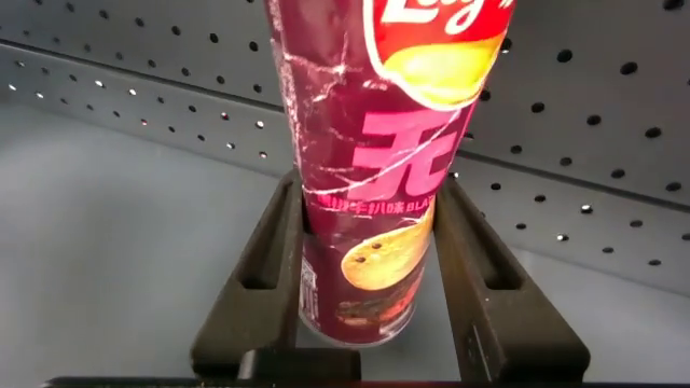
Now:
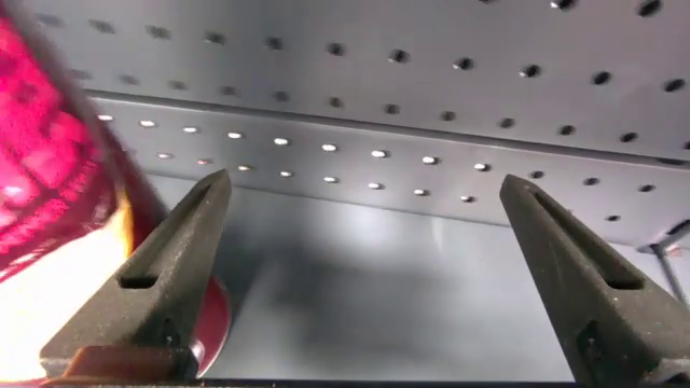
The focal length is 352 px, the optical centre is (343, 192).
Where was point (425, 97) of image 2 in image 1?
[554, 130]
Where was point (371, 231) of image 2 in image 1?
hidden
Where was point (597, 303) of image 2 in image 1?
on the gripper
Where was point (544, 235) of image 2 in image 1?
on the gripper
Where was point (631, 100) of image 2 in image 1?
out of view
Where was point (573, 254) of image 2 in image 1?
on the gripper
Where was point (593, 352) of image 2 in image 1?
on the gripper
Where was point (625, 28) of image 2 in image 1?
out of view
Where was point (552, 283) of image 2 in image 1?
on the gripper
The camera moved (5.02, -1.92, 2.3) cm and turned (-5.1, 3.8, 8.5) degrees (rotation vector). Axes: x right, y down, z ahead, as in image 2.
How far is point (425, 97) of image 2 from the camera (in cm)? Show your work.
In image 1: (554, 130)
Lens distortion: small
Without the rotation = (554, 130) rotated by (5.1, -3.8, -8.5) degrees = (515, 71)
Parallax in x = 515 - 425 = 90 px
Pixels from centre = 515 - 343 = 172 px
Depth = (focal length · move right - pixels from centre · move ahead) / parallax = (352 · 5.02 - 172 · 2.3) / 90 = (1767.04 - 395.6) / 90 = 1371.44 / 90 = 15.2 cm
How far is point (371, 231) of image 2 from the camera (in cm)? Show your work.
In image 1: hidden, so can't triangulate
Estimated depth ≈ 20.9 cm
